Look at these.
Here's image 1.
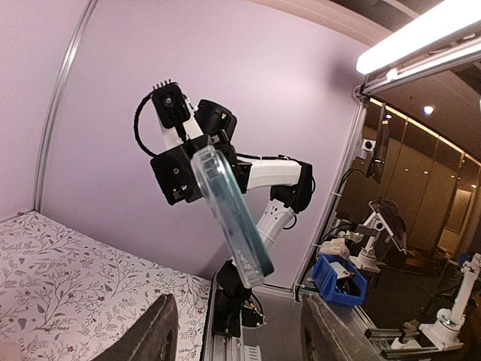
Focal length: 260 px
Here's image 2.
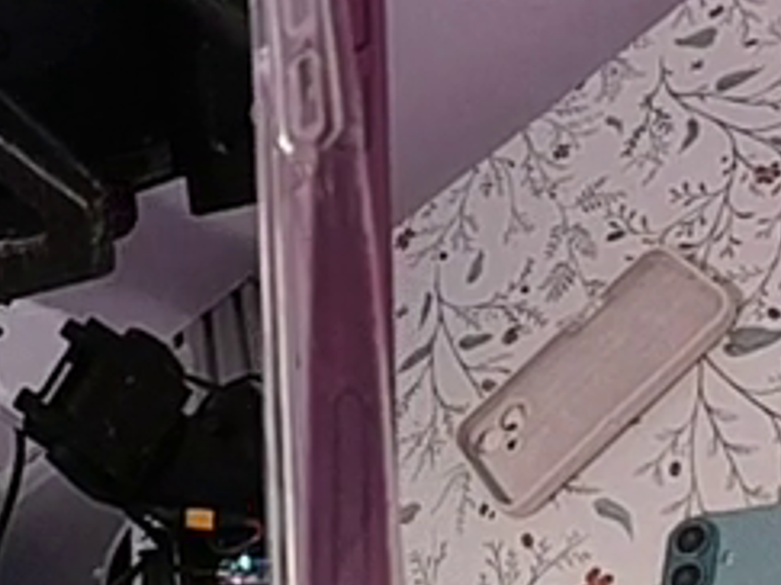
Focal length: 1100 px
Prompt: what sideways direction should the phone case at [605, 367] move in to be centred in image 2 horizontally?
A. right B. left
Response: B

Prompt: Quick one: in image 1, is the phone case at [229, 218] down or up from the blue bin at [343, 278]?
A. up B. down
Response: A

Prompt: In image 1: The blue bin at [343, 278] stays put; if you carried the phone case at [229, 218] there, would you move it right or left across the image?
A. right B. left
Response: A

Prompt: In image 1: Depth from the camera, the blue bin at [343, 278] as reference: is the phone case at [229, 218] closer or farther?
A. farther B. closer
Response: B

